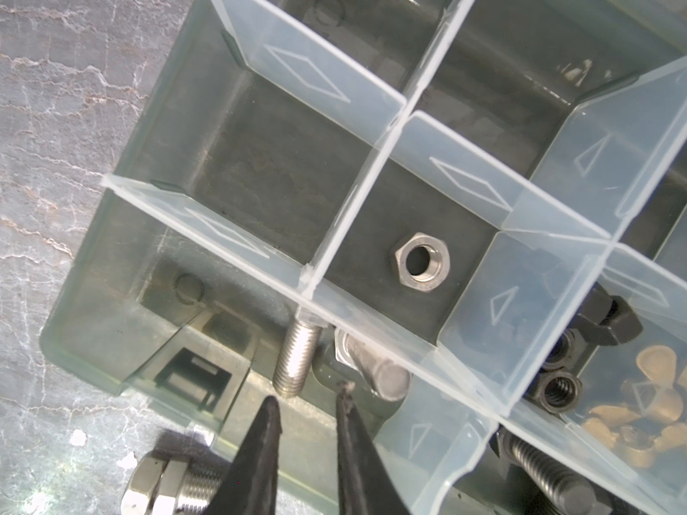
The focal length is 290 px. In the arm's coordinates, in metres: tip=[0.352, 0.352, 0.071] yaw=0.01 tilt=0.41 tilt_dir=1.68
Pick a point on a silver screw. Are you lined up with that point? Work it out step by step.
Silver screw: pixel (294, 357)
Where the gripper would land: (306, 363)
Error right in the image ≈ -0.005 m
Error up in the image ≈ 0.002 m
Image right, in the arm's axes = (cos(yaw), sin(yaw)) = (cos(0.01), sin(0.01)) = (1.000, 0.010)
Image up, in the arm's axes = (-sin(yaw), cos(yaw)) = (-0.010, 1.000)
Move = error right × image right + error up × image up = -0.005 × (1.000, 0.010) + 0.002 × (-0.010, 1.000) = (-0.005, 0.002) m
New position = tip + move = (0.352, 0.352) + (-0.005, 0.002) = (0.347, 0.354) m
Length of the move = √((-0.005)² + 0.002²) = 0.005 m
Lined up (within 0.02 m)? 0.005 < 0.02, so yes
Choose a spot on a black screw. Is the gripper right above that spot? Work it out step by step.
Black screw: pixel (543, 475)
Where the gripper would land: (306, 363)
Error right in the image ≈ 0.100 m
Error up in the image ≈ -0.042 m
Image right, in the arm's axes = (cos(yaw), sin(yaw)) = (cos(0.01), sin(0.01)) = (1.000, 0.010)
Image up, in the arm's axes = (-sin(yaw), cos(yaw)) = (-0.010, 1.000)
Move = error right × image right + error up × image up = 0.100 × (1.000, 0.010) + (-0.042) × (-0.010, 1.000) = (0.100, -0.041) m
New position = tip + move = (0.352, 0.352) + (0.100, -0.041) = (0.452, 0.311) m
Length of the move = √(0.100² + (-0.041)²) = 0.108 m
Lined up (within 0.02 m)? 0.108 ≥ 0.02, so no
